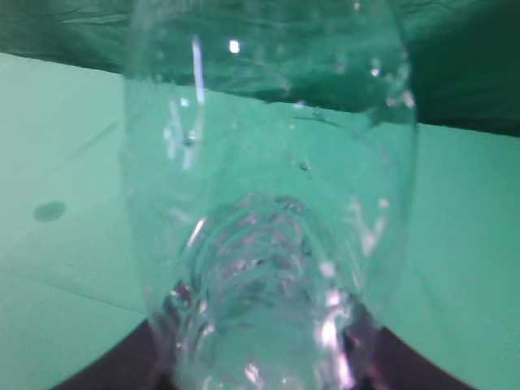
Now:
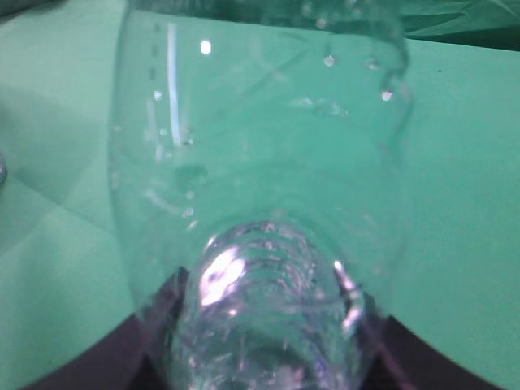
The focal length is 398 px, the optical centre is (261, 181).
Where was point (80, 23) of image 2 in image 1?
out of view
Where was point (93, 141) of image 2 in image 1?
out of view
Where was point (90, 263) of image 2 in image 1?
out of view
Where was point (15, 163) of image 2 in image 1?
out of view
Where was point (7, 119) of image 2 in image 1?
out of view
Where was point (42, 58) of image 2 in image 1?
out of view
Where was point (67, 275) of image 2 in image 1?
out of view
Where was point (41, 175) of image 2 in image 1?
out of view
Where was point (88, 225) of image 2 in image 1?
out of view
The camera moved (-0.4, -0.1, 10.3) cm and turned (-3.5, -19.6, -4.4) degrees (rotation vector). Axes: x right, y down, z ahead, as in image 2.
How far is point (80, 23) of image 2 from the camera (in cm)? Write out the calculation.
In image 1: out of view, so can't triangulate
Depth ≈ 60.3 cm
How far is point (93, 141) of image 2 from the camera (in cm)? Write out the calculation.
In image 1: out of view, so can't triangulate
Depth ≈ 32.1 cm
